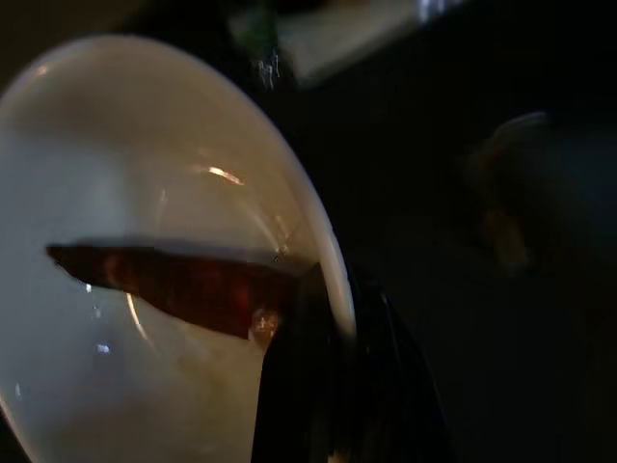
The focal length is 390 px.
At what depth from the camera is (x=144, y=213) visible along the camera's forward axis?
0.454 feet

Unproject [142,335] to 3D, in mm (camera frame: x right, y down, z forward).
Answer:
(-67, 41, 155)

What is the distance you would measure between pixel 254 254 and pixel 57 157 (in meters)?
0.072

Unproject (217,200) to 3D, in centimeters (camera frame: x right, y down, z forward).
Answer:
(-3.0, -1.0, 12.6)

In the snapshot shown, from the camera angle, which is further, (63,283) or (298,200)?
(63,283)

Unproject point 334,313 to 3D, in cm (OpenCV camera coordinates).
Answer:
(0.4, 1.6, 7.5)

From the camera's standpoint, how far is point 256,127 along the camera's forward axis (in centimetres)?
7.5

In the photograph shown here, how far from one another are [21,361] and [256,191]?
0.111m

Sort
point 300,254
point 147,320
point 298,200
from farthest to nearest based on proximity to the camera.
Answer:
point 147,320 → point 300,254 → point 298,200

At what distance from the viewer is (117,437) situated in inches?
5.55

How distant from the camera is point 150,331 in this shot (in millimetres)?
154

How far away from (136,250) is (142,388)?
0.177 ft

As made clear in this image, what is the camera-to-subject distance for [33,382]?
0.144m

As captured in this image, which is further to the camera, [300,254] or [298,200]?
[300,254]

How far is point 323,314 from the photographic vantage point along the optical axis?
7.4 centimetres

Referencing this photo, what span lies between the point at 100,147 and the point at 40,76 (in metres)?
0.031

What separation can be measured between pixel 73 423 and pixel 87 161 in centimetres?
9.5

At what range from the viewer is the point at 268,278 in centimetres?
11.7

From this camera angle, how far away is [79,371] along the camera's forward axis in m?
0.150

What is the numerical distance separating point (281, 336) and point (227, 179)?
2.56 inches

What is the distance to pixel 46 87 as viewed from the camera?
3.97 inches

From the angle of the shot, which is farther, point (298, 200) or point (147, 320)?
point (147, 320)

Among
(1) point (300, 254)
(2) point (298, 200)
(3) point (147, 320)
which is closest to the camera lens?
(2) point (298, 200)
